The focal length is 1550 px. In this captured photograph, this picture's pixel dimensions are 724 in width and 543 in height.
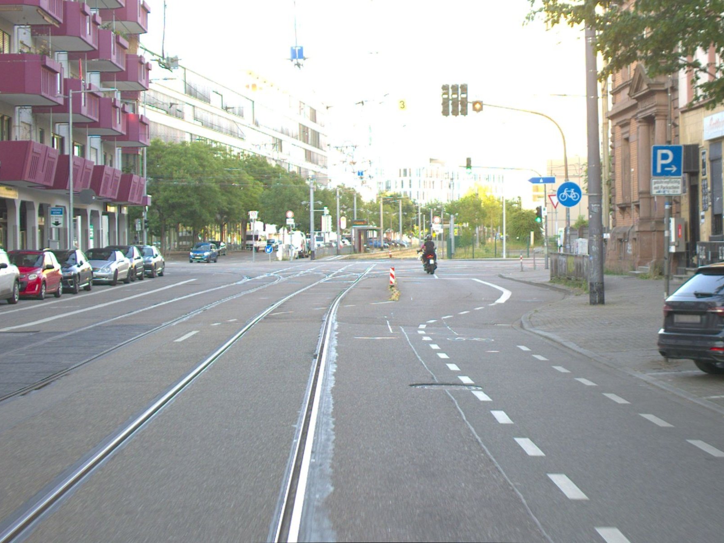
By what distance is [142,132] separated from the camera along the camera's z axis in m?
71.9

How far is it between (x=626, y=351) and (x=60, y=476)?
548 inches

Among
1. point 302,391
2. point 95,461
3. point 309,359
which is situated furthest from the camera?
point 309,359

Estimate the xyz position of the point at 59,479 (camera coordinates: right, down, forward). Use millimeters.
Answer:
(-1924, 1315, 9870)

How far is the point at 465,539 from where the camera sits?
26.3ft

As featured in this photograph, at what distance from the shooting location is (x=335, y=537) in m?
7.98

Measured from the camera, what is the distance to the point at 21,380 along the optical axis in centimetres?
1766

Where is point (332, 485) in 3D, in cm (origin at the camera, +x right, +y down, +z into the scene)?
(-18, 133, 967)

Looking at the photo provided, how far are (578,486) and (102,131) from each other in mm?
59840

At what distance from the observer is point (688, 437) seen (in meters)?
12.6

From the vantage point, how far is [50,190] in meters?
56.9

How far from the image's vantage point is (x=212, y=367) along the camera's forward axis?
62.1 feet

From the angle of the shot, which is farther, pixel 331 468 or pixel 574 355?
pixel 574 355

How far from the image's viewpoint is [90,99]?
56.5 m

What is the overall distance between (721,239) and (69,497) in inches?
1440

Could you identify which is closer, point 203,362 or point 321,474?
point 321,474

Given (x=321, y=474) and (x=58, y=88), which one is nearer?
(x=321, y=474)

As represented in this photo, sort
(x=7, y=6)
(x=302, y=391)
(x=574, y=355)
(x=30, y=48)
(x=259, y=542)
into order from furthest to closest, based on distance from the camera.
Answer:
(x=30, y=48) → (x=7, y=6) → (x=574, y=355) → (x=302, y=391) → (x=259, y=542)

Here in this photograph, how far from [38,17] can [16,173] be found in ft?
20.7

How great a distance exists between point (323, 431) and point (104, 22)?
48.7 m

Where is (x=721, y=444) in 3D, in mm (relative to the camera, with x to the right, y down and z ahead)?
(2845, 1358, 12227)

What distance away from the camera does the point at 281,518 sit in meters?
8.57

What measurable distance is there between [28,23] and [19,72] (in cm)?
500
